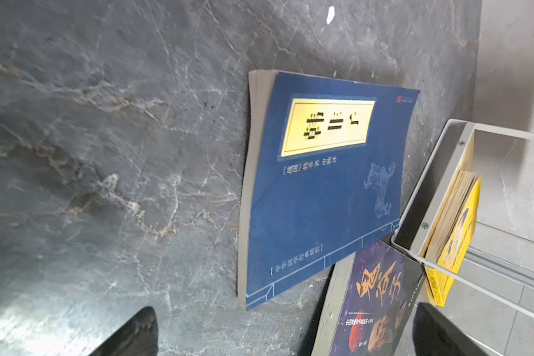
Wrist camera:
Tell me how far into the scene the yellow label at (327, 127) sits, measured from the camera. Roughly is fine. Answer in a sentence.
The depth at the yellow label at (327, 127) is 17 cm.
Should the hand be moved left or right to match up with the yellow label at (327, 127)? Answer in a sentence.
Compared with the jaws, the yellow label at (327, 127) is off to the right.
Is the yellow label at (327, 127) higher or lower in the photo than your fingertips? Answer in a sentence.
The yellow label at (327, 127) is higher in the photo.
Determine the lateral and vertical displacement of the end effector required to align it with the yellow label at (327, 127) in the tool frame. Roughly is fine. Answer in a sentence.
To center the yellow label at (327, 127) on the tool axis, the gripper moves 3 cm right and 3 cm up.
